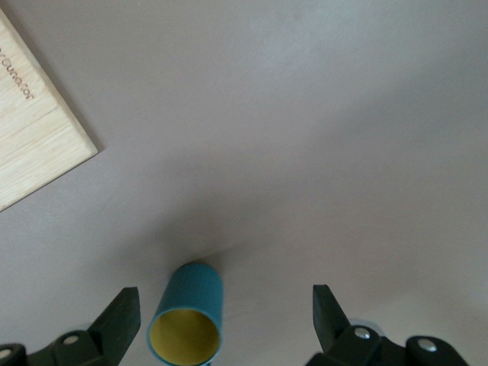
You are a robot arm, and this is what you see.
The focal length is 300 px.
Input: How far forward until the jaws are level with the cutting board @ (44, 142)?
Output: About 7.1 inches.
Input: How far must the fingertips go to be at the cup @ (195, 346)?
Output: Something like 7.9 inches.
Input: Work out whether, in its camera frame, the gripper shifts up or down to point straight at the cutting board @ (44, 142).
Output: Go up to aim at the cutting board @ (44, 142).
Input: Side of the cutting board @ (44, 142) with respect to the end effector: left or right?
Output: For the cutting board @ (44, 142), it's left.
